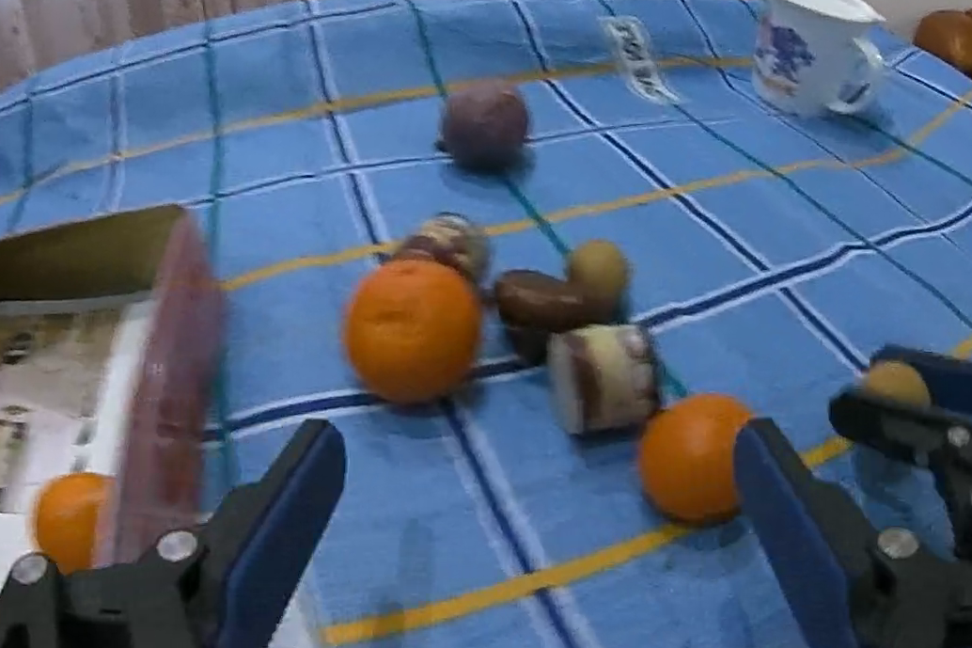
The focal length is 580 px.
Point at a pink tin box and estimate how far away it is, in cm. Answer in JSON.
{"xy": [169, 384], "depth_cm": 14.8}
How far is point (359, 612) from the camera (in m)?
0.129
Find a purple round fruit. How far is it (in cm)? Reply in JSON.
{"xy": [486, 125], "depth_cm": 28.4}
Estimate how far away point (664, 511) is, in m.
0.152
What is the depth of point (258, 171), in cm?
30.0
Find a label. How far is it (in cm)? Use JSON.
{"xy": [639, 59], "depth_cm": 42.2}
